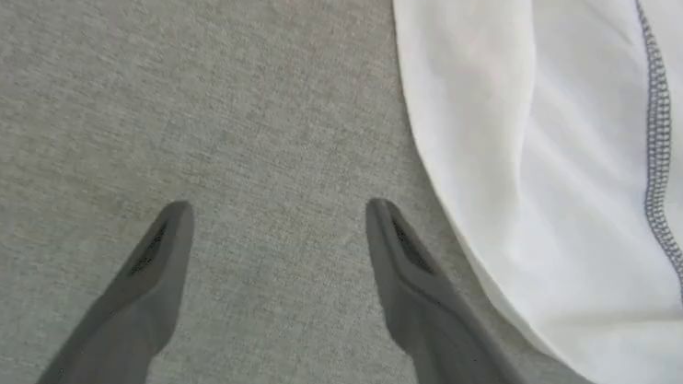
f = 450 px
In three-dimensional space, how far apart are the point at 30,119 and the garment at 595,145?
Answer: The distance is about 0.197 meters.
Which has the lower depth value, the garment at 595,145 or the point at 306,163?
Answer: Looks like the point at 306,163.
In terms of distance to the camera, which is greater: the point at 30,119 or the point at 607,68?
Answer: Looks like the point at 607,68.
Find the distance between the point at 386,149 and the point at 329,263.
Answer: Best guess: 0.044 meters.
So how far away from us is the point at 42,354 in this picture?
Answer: About 0.124 meters from the camera.
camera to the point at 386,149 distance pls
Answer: It's 0.160 meters away.
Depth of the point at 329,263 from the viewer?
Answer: It's about 0.154 meters away.
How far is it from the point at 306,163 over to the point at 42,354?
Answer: approx 0.101 meters
